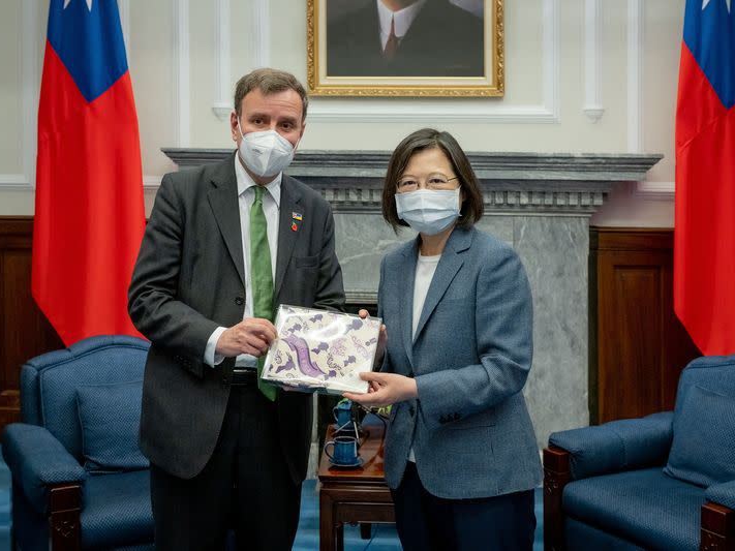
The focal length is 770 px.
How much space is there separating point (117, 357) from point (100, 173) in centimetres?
118

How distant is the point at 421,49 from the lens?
164 inches

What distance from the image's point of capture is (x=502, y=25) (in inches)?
163

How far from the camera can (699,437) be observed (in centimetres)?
286

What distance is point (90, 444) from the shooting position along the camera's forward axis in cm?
287

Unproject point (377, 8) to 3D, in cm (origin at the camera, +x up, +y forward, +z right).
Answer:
(145, 415, 6)

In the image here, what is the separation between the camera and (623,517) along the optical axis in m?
2.62

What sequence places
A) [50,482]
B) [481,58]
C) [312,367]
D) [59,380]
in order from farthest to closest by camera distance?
[481,58], [59,380], [50,482], [312,367]

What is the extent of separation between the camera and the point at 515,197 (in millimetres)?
4055

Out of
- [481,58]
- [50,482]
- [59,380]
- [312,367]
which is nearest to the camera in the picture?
[312,367]

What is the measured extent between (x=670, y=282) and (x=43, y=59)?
3.60 meters

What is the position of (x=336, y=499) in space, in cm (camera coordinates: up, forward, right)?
(-76, 260, -11)

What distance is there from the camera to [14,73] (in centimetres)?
431

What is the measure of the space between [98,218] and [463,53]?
6.92 ft

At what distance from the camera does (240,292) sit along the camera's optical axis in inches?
65.6

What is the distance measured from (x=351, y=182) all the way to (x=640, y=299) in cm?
170

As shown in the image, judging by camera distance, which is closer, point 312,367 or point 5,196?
point 312,367

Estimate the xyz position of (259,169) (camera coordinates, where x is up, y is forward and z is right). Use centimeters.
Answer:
(24, 173, -24)

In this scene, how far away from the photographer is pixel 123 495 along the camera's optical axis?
2.59 metres

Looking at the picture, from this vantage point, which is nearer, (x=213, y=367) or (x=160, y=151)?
(x=213, y=367)

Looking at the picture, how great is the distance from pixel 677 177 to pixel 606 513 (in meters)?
1.90

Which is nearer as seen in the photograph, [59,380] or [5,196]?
[59,380]

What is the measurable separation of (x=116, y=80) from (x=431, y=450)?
3021 mm
